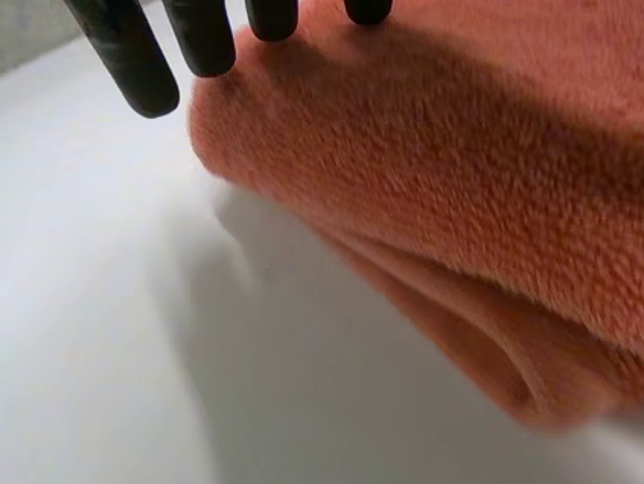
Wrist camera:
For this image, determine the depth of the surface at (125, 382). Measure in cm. 18.4 cm
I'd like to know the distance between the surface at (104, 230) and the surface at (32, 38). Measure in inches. 17.0 in
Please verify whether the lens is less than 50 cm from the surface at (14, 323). yes
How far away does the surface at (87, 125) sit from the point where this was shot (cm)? 36.3 cm
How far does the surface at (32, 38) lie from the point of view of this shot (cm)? 59.6 cm
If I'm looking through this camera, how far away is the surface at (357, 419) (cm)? 15.1 cm
